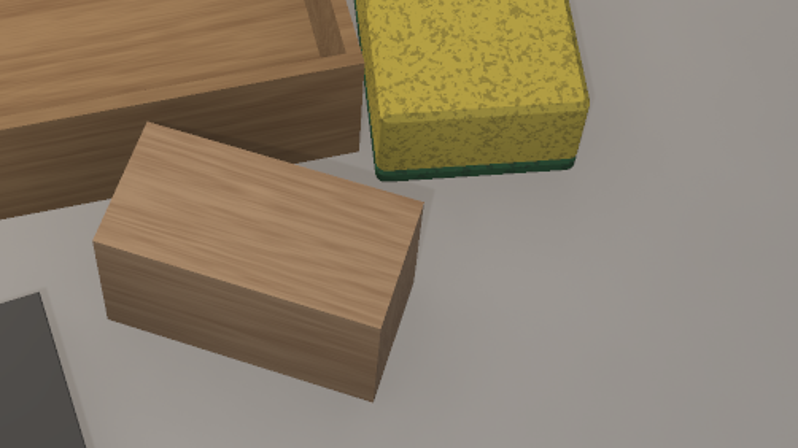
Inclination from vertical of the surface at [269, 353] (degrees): 0°
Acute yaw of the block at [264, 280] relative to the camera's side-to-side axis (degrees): 17°
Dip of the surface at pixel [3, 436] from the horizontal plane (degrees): 0°
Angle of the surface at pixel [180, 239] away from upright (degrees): 90°
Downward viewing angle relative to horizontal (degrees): 60°
